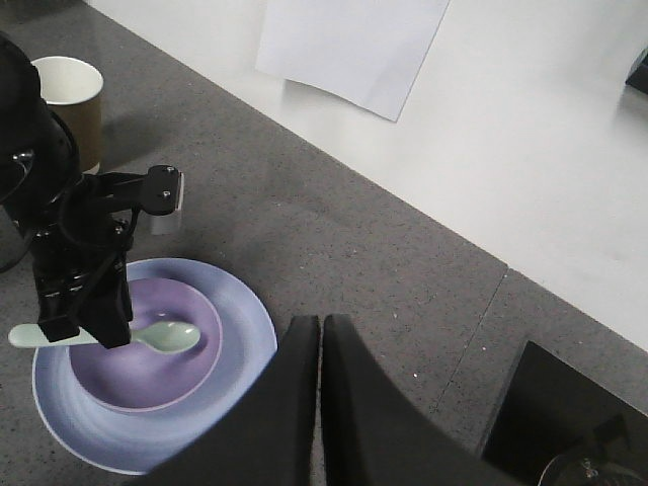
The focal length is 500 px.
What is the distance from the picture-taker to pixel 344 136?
728 millimetres

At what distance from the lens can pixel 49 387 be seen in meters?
0.435

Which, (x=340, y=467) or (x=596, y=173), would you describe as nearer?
(x=340, y=467)

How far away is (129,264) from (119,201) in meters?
0.183

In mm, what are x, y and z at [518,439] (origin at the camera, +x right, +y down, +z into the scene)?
(196, 211, 519)

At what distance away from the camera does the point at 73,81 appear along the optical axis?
0.576 m

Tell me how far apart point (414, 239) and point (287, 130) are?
269 mm

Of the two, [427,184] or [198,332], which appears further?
[427,184]

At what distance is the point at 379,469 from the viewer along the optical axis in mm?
60

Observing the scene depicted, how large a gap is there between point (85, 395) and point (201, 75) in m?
0.552

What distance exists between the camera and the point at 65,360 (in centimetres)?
45.9

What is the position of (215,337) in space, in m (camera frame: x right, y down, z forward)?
(-0.108, 0.099, 0.479)

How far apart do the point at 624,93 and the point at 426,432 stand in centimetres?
53.8

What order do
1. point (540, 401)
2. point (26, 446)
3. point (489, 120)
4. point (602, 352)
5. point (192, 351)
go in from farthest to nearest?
point (602, 352) > point (489, 120) > point (540, 401) > point (192, 351) > point (26, 446)

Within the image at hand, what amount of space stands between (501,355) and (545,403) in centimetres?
6.6

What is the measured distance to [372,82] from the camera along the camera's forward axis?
641 millimetres

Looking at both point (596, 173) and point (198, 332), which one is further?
point (596, 173)

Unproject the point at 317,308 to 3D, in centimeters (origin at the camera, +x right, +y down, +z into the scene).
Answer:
(-1.2, 8.5, 57.5)

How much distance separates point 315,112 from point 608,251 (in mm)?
427

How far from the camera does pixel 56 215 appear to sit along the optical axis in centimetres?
33.0

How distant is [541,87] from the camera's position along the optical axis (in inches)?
21.19

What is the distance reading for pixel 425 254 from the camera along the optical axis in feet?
2.200

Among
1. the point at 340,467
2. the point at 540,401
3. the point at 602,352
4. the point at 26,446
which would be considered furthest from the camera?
the point at 602,352
